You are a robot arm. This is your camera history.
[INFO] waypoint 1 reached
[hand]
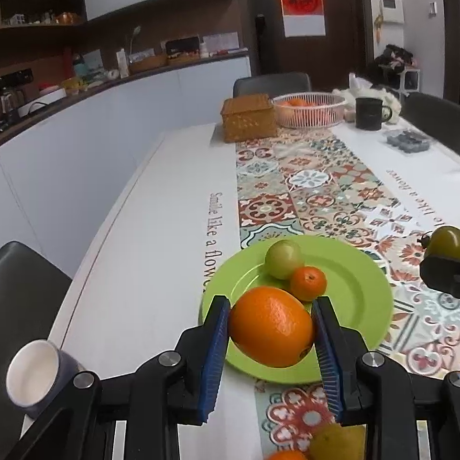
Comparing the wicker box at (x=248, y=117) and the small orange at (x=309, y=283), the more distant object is the wicker box.
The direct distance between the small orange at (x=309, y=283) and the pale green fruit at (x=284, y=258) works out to 1.8 inches.
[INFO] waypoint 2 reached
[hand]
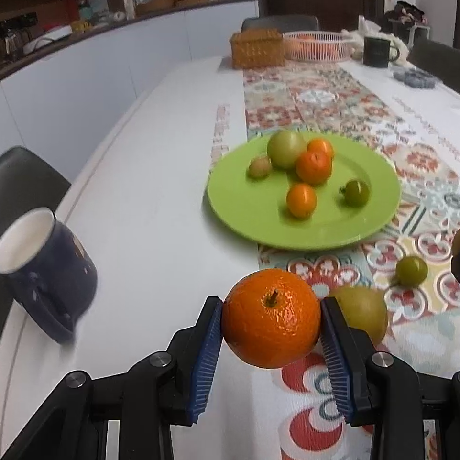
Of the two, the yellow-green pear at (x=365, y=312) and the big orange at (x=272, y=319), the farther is the yellow-green pear.
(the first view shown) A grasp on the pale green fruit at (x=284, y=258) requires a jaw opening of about 2.0 inches.
